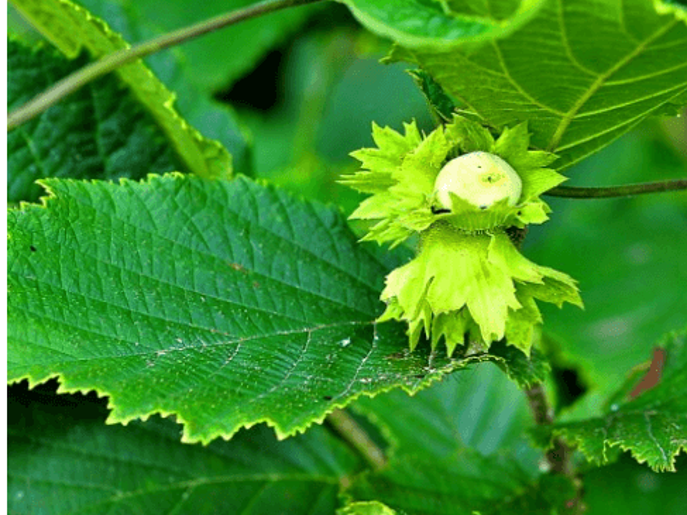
How much is the width of the leafy bract around nut at column 461, row 229, in m? Tell me briefly. Answer: Around 0.040 metres, I'd say.
